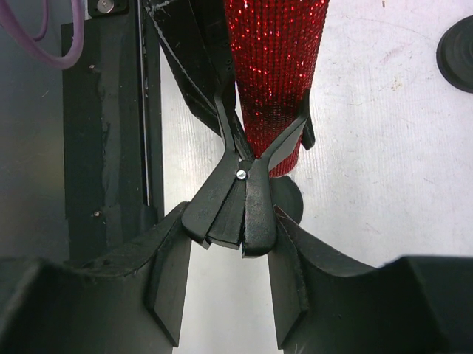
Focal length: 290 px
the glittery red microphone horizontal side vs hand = right
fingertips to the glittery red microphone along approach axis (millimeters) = 26
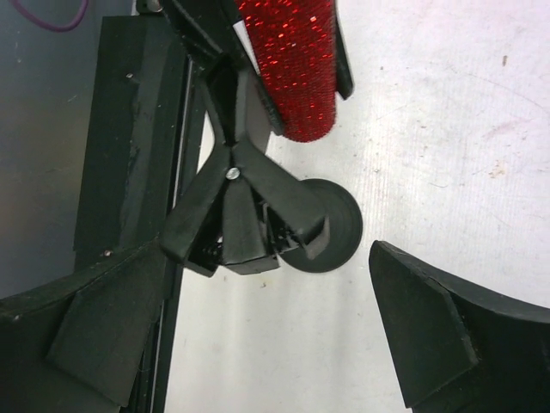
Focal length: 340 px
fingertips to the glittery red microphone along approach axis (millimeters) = 53
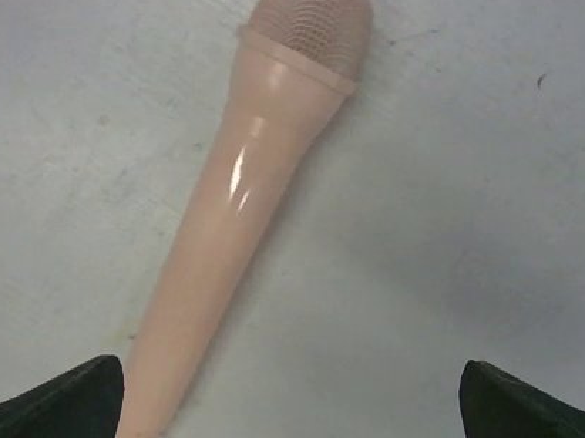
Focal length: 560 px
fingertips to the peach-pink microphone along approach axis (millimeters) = 113
